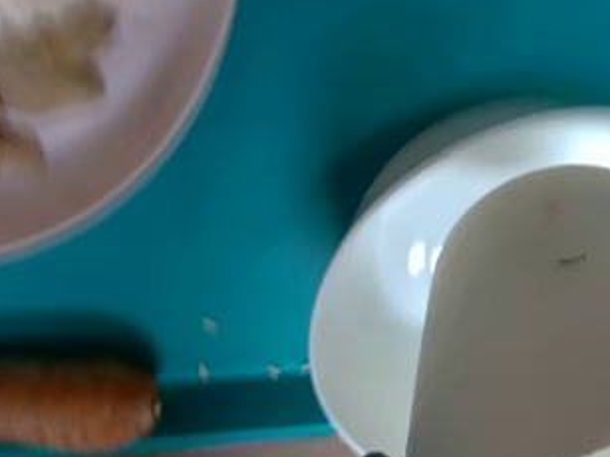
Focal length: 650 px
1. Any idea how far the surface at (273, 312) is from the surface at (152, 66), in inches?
3.2
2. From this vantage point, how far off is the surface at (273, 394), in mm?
216
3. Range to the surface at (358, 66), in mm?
168
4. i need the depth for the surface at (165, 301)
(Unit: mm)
205
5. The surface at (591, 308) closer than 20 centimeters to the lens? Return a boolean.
True
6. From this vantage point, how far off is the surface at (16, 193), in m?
0.179
